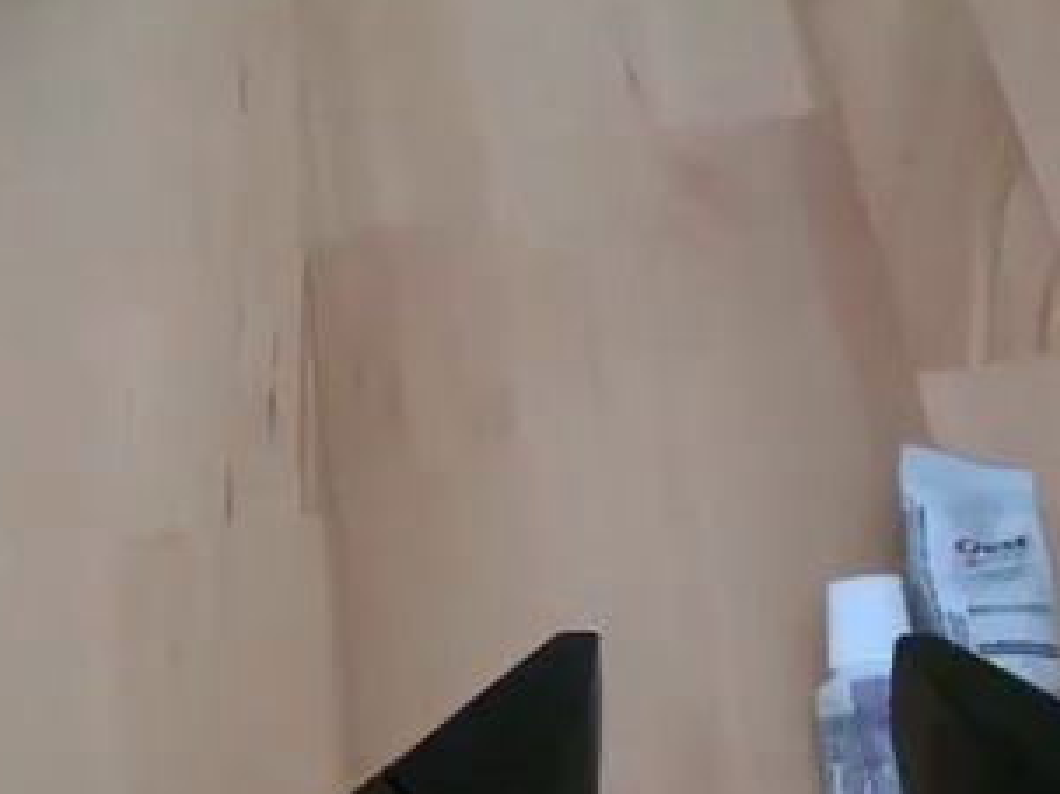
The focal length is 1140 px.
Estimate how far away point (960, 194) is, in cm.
28.7
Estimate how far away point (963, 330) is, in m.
0.272
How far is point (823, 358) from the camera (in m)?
0.268
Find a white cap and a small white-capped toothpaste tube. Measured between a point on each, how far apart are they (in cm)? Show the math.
White cap: at (869, 620), depth: about 22.2 cm
Small white-capped toothpaste tube: at (977, 561), depth: about 23.1 cm
Offset across the image: about 2.6 cm
Depth offset = 23.1 - 22.2 = 0.9 cm
Distance = sqrt(offset across the image^2 + depth offset^2) = sqrt(2.6^2 + 0.9^2) = 2.8 cm
